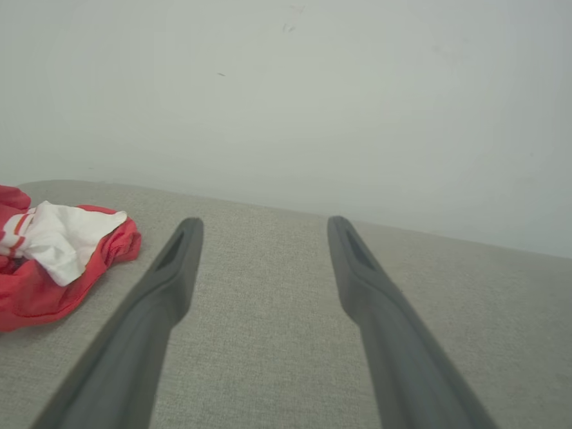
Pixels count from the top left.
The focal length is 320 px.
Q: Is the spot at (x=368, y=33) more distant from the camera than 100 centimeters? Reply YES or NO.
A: NO
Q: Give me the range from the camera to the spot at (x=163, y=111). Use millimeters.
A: The depth is 594 millimeters.
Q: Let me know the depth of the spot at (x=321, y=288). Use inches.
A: Roughly 13.1 inches from the viewpoint.
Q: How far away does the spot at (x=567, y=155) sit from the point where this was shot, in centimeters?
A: 63.1 centimeters.
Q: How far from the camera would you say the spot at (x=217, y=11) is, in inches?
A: Roughly 20.3 inches.
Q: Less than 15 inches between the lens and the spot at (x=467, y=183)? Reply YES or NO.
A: NO
